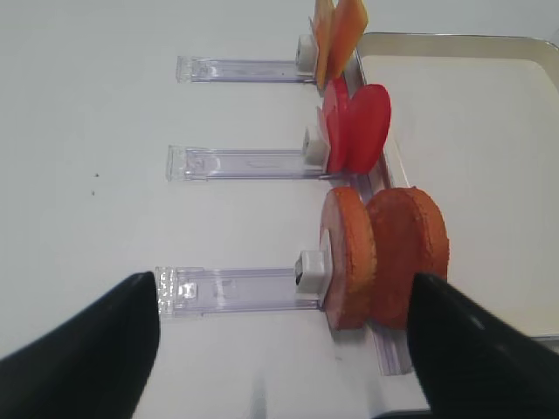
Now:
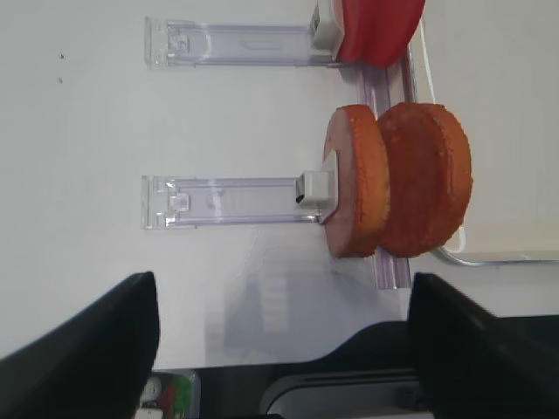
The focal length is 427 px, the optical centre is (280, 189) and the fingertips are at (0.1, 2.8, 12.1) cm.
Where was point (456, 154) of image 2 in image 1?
[429, 217]
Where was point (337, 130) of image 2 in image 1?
[327, 212]
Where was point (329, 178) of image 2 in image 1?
[324, 255]
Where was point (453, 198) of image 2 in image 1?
[433, 254]
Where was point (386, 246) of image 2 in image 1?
[382, 317]
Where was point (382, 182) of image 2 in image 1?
[367, 238]
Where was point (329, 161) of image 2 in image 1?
[323, 241]
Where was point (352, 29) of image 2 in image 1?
[336, 141]
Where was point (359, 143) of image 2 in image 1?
[345, 209]
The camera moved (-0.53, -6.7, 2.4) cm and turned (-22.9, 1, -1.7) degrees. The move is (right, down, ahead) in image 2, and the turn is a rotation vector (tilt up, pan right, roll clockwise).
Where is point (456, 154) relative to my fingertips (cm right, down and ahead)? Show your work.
Same point in image 1: (429, 217)
Lens distortion: small
Without the rotation = (429, 217) rotated by (22.9, -1, 1.7) degrees = (430, 46)
Parallax in y = 46 − 154 = -108 px
Pixels from centre = 46 − 189 = -143 px
Depth = (focal length × move down − pixels from centre × move ahead) ÷ parallax = (427 × (-6.7) − (-143) × 2.4) ÷ (-108) = (-2860.9 − (-343.2)) ÷ (-108) = -2517.7 ÷ (-108) = 23.3 cm
Right of the camera = (x − centre x) × depth ÷ focal length = (456 − 280) × 23.3 ÷ 427 = 9.6 cm
Down from the camera = (y − centre y) × depth ÷ focal length = (154 − 189) × 23.3 ÷ 427 = -1.9 cm
From the fingertips = (right, down, depth) − fingertips = (9.6, -1.9, 23.3) − (0.1, 2.8, 12.1) = (9.5, -4.7, 11.2) cm
Between the fingers? no
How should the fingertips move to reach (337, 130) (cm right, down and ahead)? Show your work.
Same point in image 1: (327, 212)
Lens distortion: small
Without the rotation = (327, 212) rotated by (22.9, -1, 1.7) degrees = (324, 37)
Parallax in y = 37 − 130 = -93 px
Pixels from centre = 37 − 189 = -152 px
Depth = (focal length × move down − pixels from centre × move ahead) ÷ parallax = (427 × (-6.7) − (-152) × 2.4) ÷ (-93) = (-2860.9 − (-364.8)) ÷ (-93) = -2496.1 ÷ (-93) = 26.8 cm
Right of the camera = (x − centre x) × depth ÷ focal length = (337 − 280) × 26.8 ÷ 427 = 3.6 cm
Down from the camera = (y − centre y) × depth ÷ focal length = (130 − 189) × 26.8 ÷ 427 = -3.7 cm
From the fingertips = (right, down, depth) − fingertips = (3.6, -3.7, 26.8) − (0.1, 2.8, 12.1) = (3.5, -6.5, 14.7) cm
Between the fingers? no
